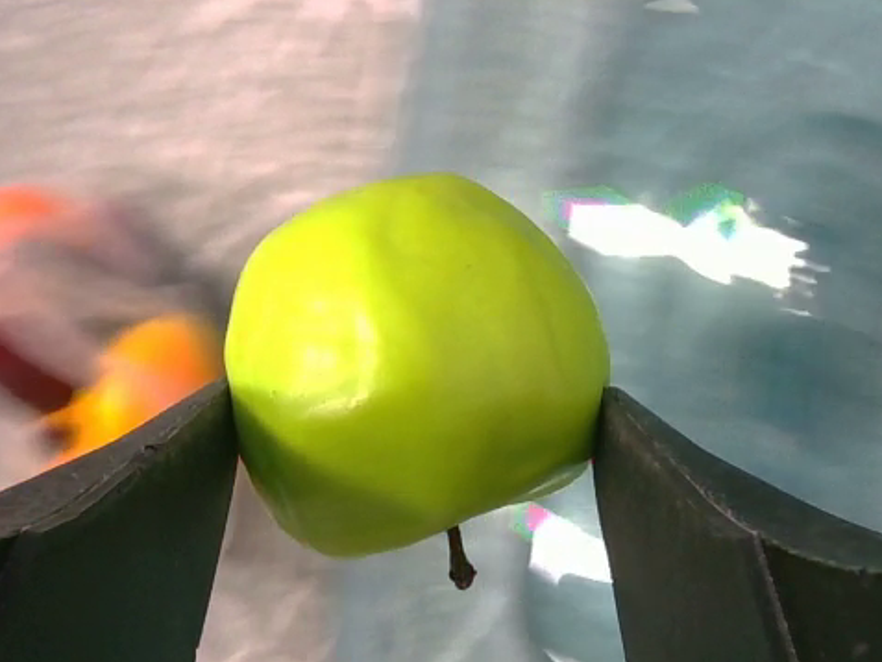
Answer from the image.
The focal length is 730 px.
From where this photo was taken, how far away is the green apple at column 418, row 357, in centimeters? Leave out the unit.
11.6
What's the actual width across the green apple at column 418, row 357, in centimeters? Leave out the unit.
6.9
